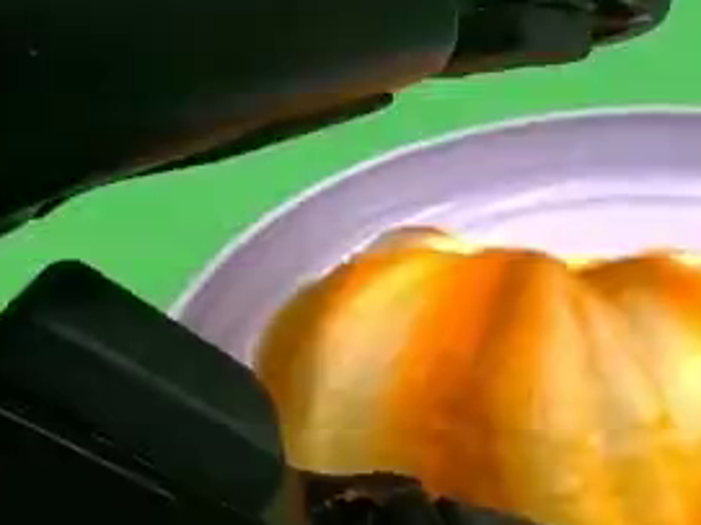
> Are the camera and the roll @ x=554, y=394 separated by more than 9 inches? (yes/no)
No
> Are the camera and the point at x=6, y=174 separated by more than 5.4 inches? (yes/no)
No
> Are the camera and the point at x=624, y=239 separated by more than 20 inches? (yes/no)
No
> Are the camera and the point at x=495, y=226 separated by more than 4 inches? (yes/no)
Yes
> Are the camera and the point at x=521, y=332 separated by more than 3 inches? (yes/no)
Yes
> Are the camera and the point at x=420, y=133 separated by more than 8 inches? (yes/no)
Yes
